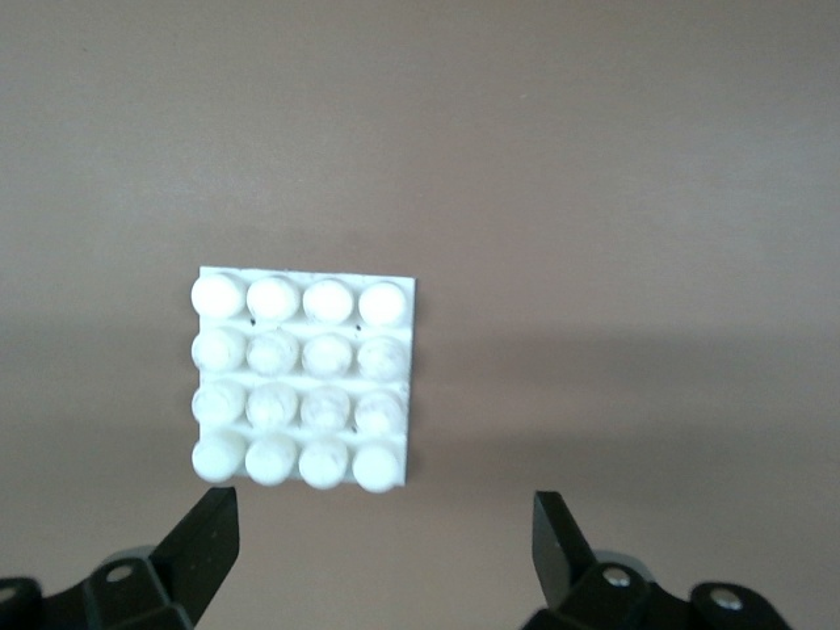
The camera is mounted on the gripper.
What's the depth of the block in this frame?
0.300 metres
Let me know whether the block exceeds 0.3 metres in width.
no
